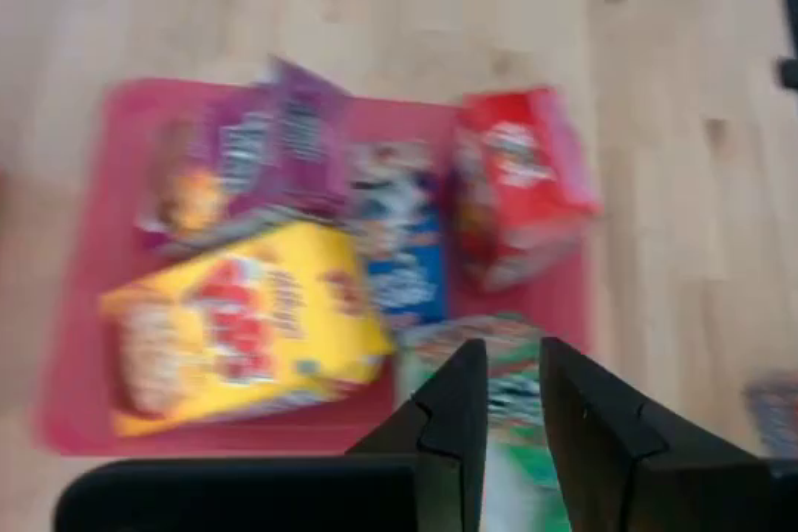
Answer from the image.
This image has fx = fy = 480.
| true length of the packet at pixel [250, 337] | 5 in |
